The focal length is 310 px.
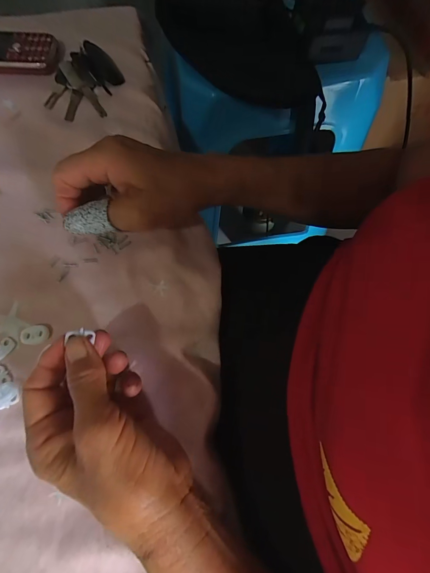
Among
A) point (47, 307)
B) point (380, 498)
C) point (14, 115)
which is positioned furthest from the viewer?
point (14, 115)

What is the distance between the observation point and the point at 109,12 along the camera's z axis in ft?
1.274

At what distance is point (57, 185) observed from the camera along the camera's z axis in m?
0.235

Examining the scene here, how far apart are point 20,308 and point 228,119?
33.2 cm

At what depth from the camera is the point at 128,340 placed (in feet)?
0.838

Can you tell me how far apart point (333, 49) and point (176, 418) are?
0.455m

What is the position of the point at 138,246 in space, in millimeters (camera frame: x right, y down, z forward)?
(-71, -37, 286)

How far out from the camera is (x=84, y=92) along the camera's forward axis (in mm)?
342

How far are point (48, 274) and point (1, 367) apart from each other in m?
0.084

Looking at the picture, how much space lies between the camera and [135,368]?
0.816 ft

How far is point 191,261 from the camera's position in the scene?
0.948 feet

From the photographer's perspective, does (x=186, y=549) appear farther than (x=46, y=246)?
No

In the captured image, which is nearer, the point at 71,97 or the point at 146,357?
the point at 146,357

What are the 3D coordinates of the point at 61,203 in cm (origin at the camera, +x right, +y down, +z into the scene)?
(-12.1, -6.5, 24.3)

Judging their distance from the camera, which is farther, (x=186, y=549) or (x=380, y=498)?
(x=186, y=549)

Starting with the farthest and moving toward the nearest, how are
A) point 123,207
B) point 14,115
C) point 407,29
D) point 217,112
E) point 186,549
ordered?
point 407,29 > point 217,112 > point 14,115 > point 123,207 > point 186,549

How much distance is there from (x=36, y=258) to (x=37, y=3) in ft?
1.882

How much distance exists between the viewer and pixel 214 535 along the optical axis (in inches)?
7.07

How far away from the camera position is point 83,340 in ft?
0.649

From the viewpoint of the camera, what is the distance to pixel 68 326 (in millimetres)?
262

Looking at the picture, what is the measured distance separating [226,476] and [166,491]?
0.355ft

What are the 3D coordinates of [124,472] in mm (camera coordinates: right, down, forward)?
(-46, 96, 158)

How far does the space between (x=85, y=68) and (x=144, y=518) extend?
1.376 feet
